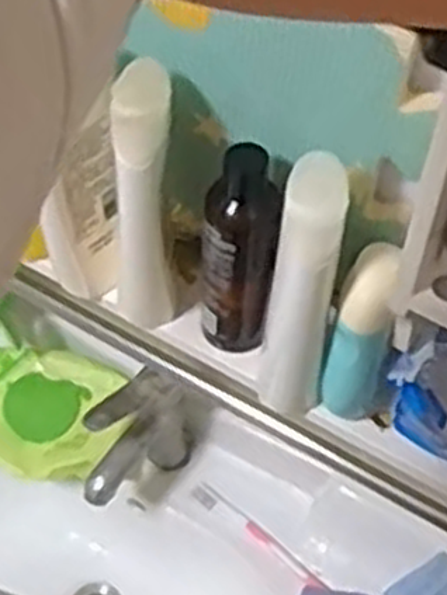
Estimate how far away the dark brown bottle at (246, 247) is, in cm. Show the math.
Edge pixels: (249, 142), (228, 352)
True size ≈ 15.1 cm
Size in the image = √((249 − 228)² + (352 − 142)²) = 211 px
Focal length ≈ 1020 px
Depth = focal length × true size / size in the image = 1020 × 15.1 / 211 = 73.0 cm
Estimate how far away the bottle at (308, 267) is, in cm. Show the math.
Edge pixels: (323, 151), (283, 415)
True size ≈ 18.0 cm
Size in the image = √((323 − 283)² + (415 − 151)²) = 267 px
Depth = focal length × true size / size in the image = 1020 × 18.0 / 267 = 68.8 cm
